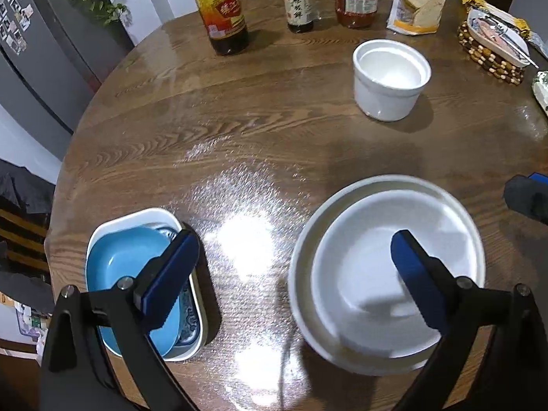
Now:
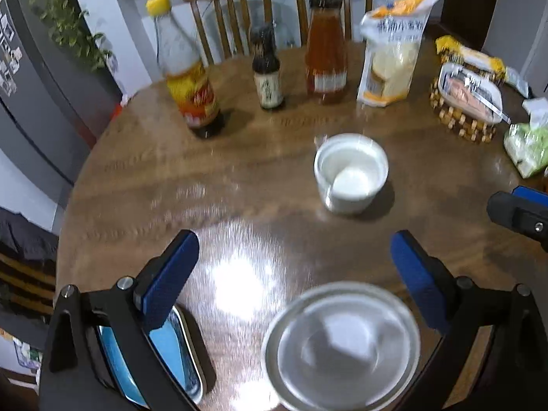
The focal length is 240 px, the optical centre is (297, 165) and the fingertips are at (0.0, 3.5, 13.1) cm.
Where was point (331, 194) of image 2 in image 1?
[372, 85]
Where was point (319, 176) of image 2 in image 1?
[359, 68]
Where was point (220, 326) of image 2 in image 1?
[232, 249]
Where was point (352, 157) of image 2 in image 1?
[391, 58]
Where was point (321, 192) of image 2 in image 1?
[357, 93]
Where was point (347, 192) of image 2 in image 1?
[389, 84]
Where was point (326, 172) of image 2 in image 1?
[366, 66]
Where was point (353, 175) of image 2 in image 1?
[394, 72]
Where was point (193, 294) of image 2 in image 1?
[202, 209]
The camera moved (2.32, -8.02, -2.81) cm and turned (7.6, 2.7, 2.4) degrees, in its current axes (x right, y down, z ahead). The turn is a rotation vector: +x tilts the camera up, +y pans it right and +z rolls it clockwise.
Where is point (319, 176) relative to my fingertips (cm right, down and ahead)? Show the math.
Match in image 1: (359, 68)
Lens distortion: too large to triangulate
Depth ≈ 26.0 cm
Right of the camera = (x - centre x) · depth / focal length = (319 - 297) · 26.0 / 240 = 2.4 cm
Down from the camera = (y - centre y) · depth / focal length = (176 - 165) · 26.0 / 240 = 1.2 cm
Offset = (right, down, depth) - fingertips = (2.4, 1.2, 26.0) - (0.0, 3.5, 13.1) = (2.4, -2.3, 12.9) cm
Between the fingers? no
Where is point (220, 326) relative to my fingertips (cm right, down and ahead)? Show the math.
Match in image 1: (232, 249)
Lens distortion: too large to triangulate
Depth ≈ 22.1 cm
Right of the camera ≈ -9.0 cm
Down from the camera ≈ 18.8 cm
Offset = (right, down, depth) - fingertips = (-9.0, 18.8, 22.1) - (0.0, 3.5, 13.1) = (-9.0, 15.3, 9.0) cm
Between the fingers? no
